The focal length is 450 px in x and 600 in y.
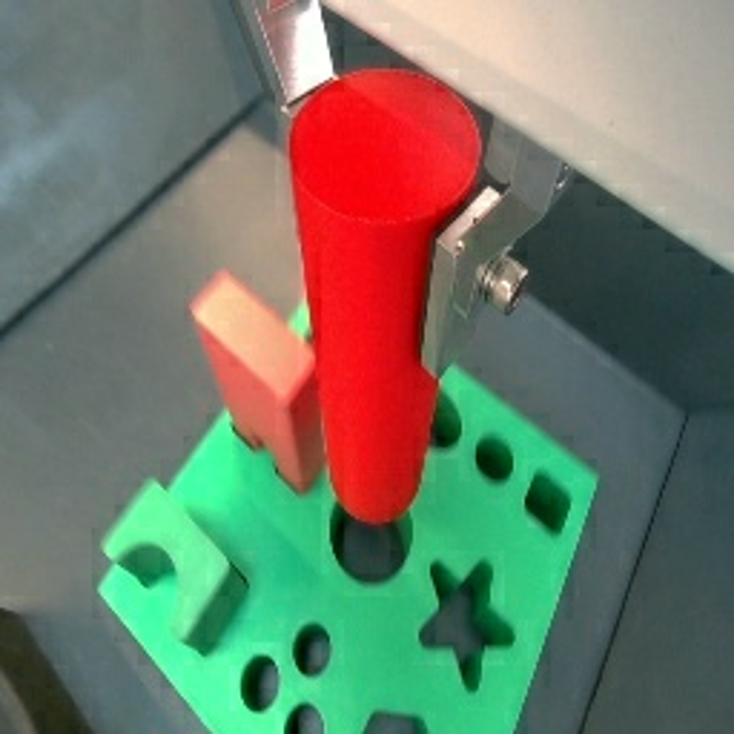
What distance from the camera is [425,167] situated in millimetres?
111

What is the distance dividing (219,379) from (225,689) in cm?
13.1

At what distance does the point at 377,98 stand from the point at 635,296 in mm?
322

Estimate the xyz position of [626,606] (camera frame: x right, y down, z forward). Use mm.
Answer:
(189, 127, 314)

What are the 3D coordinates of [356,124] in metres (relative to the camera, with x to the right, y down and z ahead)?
(0.000, -0.048, 0.119)

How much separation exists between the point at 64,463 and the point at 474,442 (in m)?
0.316

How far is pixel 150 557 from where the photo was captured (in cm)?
24.7

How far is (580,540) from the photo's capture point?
0.337 meters

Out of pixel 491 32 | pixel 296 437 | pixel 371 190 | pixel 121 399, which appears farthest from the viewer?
pixel 121 399

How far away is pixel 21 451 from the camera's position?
354 millimetres

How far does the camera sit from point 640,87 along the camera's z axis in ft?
0.199

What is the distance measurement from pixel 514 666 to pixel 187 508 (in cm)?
21.2

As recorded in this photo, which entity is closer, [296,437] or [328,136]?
[328,136]

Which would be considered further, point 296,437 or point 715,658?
point 715,658

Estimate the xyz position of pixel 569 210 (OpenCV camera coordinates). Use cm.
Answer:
(17.0, -9.5, 36.0)

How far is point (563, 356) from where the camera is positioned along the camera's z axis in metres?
0.401

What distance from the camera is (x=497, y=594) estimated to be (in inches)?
10.72

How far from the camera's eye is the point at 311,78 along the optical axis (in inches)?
5.10

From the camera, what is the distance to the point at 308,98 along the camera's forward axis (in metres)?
0.125

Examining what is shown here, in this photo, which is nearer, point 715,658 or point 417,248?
point 417,248

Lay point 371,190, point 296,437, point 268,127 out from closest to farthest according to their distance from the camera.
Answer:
point 371,190 < point 296,437 < point 268,127

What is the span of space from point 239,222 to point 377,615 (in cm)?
31.9
